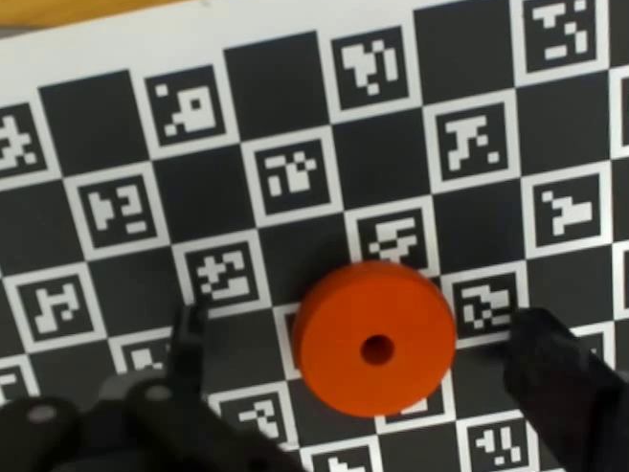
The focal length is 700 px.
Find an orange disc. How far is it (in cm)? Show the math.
Pixel: (377, 308)
Opposite edges: (302, 374), (446, 302)
Span in the image = √((446 - 302)² + (374 - 302)²) = 161 px
Real span ≈ 3.6 cm
Depth = focal length · real span / span in the image = 700 · 3.6 / 161 = 15.7 cm
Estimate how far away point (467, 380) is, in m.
0.174
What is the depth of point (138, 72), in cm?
14.8
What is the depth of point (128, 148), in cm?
15.3
